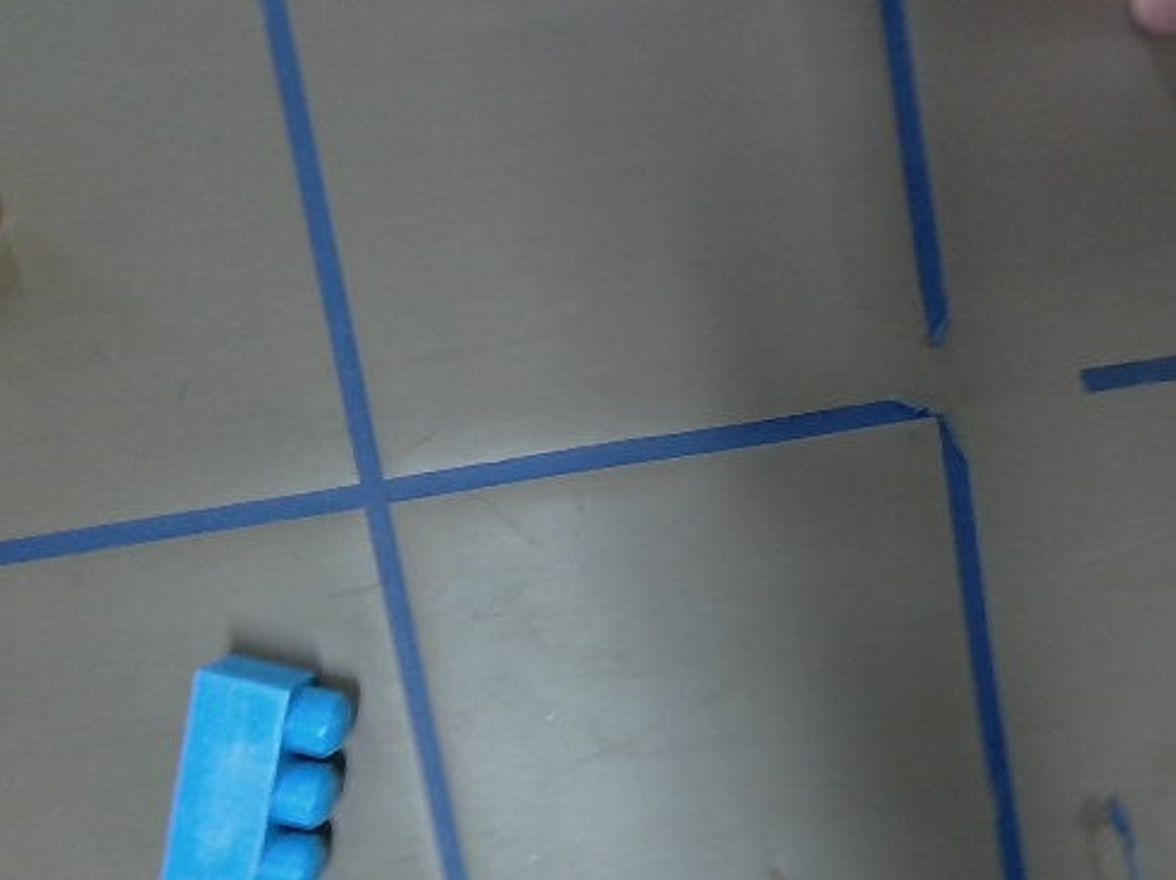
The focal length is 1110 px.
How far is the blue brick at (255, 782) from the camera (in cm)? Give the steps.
True size ≈ 6.1 cm
Edge pixels: (180, 769), (335, 797)
Size in pixels = √((335 - 180)² + (797 - 769)²) = 158 px
Distance = focal length × true size / size in pixels = 1110 × 6.1 / 158 = 42.9 cm
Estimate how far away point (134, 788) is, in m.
0.479
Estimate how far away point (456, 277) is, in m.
0.451
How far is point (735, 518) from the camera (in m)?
0.465
